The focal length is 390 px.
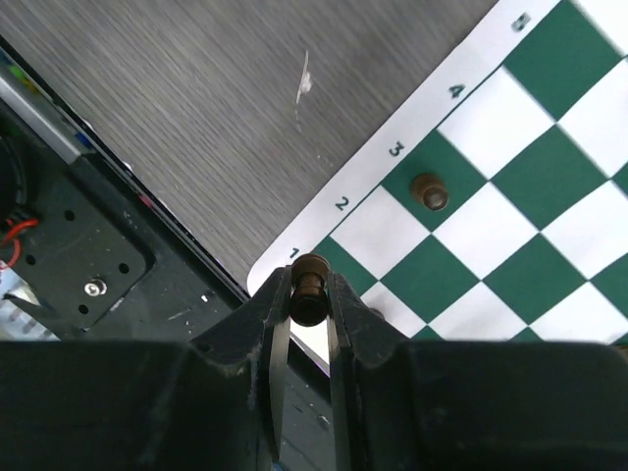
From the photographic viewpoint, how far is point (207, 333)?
87 millimetres

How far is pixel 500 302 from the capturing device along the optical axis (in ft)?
0.66

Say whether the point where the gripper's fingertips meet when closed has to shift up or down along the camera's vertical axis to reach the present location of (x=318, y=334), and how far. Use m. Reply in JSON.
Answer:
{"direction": "down", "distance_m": 0.038}

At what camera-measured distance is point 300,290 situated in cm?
13.3

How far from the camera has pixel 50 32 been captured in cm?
18.8

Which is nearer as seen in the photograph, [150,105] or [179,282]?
[150,105]

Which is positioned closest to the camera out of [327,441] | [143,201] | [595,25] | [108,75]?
[595,25]

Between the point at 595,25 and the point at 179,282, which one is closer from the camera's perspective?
the point at 595,25

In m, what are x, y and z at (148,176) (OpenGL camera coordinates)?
(-0.089, 0.031, -0.204)

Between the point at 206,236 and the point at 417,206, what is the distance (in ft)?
0.37

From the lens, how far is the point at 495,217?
0.19 m

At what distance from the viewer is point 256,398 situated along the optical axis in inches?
2.26

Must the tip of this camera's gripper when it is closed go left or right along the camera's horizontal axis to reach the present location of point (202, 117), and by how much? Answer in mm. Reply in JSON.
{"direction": "left", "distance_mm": 54}

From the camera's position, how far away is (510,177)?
0.18m

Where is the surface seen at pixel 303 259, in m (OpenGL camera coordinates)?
(-0.005, -0.010, -0.153)

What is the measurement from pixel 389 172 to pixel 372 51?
0.06 m

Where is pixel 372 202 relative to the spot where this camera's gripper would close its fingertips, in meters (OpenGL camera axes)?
(0.031, 0.034, -0.044)

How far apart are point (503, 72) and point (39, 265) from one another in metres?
0.26

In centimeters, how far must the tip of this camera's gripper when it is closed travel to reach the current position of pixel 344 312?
5.1

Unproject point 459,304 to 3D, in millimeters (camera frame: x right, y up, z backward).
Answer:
(76, -37, -203)

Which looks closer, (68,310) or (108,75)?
(108,75)

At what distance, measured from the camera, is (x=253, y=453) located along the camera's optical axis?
0.07m

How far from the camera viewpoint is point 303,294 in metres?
0.13

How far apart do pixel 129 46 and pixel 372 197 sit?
0.14 m

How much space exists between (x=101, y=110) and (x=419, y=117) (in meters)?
0.16

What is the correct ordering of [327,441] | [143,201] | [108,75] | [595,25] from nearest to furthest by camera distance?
[595,25] < [108,75] < [143,201] < [327,441]
